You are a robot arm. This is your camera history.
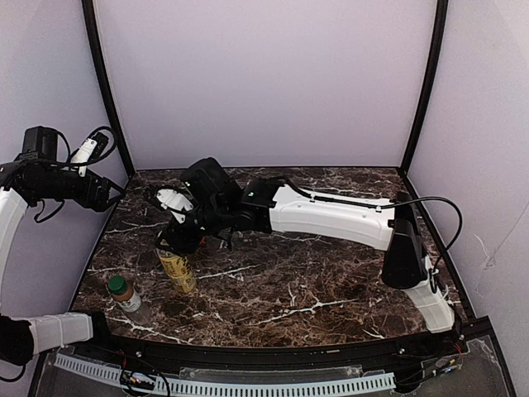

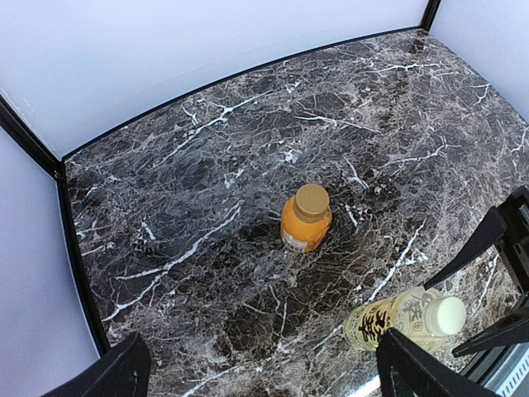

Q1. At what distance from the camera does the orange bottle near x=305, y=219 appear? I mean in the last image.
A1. 0.32 metres.

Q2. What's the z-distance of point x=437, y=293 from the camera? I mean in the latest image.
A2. 0.20 metres.

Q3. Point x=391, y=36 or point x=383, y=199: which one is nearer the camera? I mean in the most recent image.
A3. Point x=383, y=199.

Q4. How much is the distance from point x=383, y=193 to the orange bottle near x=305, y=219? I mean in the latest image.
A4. 0.20 metres.

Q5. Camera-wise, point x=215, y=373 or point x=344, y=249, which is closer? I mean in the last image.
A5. Point x=215, y=373.

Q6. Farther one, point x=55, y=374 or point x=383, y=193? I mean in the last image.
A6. Point x=383, y=193.

